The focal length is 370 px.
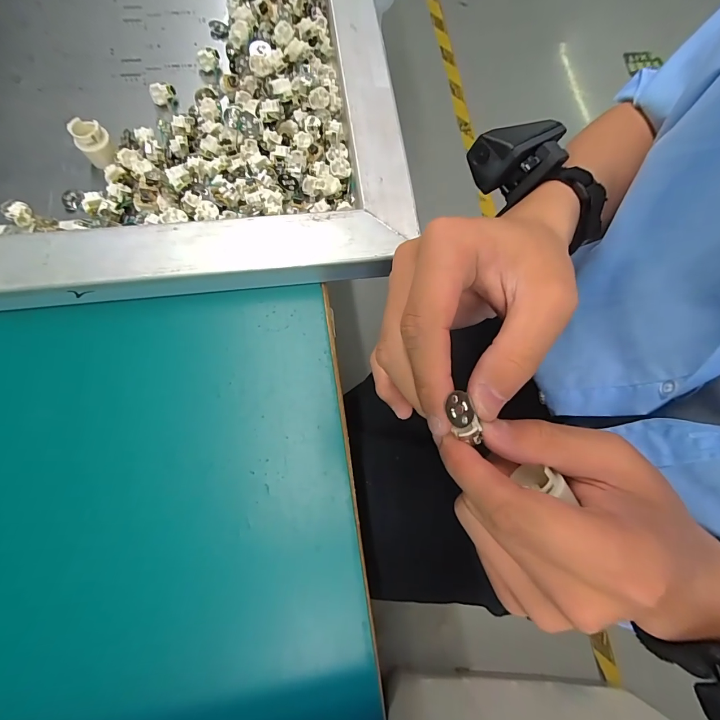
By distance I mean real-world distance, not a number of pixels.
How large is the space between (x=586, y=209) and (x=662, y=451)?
156 millimetres

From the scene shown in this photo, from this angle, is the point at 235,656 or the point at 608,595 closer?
the point at 608,595

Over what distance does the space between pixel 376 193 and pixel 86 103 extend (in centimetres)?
23.3

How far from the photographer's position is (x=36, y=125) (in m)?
0.266

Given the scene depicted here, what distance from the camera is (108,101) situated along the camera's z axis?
0.276 m

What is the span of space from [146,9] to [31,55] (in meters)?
0.097

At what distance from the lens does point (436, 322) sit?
0.144 metres

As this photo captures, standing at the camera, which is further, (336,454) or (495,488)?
(336,454)

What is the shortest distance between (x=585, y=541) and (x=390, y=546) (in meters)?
0.204

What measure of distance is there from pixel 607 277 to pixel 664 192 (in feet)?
0.224

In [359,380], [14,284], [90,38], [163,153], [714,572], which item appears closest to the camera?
[714,572]

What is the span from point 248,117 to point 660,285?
0.300 meters

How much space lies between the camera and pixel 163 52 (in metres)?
0.292

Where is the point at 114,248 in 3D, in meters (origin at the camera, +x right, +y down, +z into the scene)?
(-0.146, -0.067, 0.218)

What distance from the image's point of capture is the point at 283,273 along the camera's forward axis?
0.758ft

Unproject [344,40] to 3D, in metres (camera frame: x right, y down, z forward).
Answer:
(-0.012, -0.237, 0.271)

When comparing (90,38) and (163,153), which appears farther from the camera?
(90,38)

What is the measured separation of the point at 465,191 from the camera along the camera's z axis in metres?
2.083

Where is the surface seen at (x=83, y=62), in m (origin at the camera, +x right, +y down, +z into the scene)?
(-0.214, -0.230, 0.283)

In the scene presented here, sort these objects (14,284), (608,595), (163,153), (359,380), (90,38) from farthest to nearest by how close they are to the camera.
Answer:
(359,380) > (90,38) > (163,153) > (14,284) > (608,595)

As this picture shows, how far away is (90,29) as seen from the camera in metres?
0.293

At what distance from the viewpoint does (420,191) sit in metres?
2.054

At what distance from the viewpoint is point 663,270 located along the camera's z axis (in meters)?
0.241
